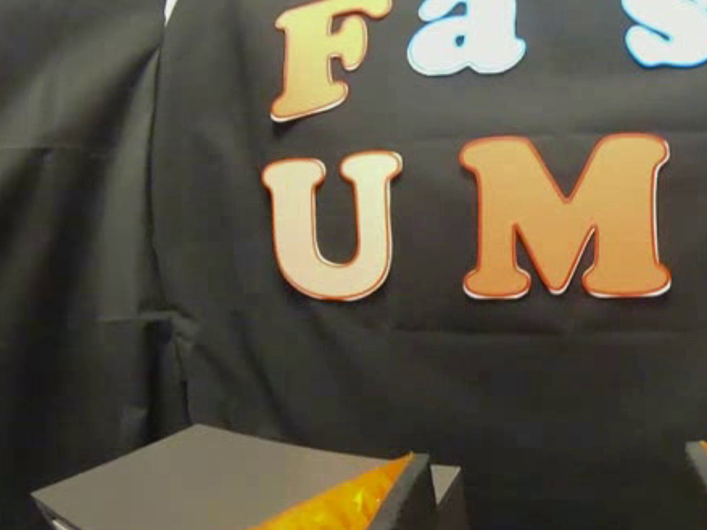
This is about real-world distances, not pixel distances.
spatial distance the spot at (x=213, y=392) to the spot at (x=445, y=224)	74.2 cm
nearer of the spot at (x=227, y=110) and the spot at (x=390, y=95)	The spot at (x=390, y=95)
the spot at (x=496, y=16) z-depth	91.4 cm
range to the spot at (x=517, y=382)	89.0 cm
the spot at (x=213, y=392) or the spot at (x=445, y=224) in front	The spot at (x=445, y=224)
the spot at (x=403, y=155) distance from lens	98.3 cm
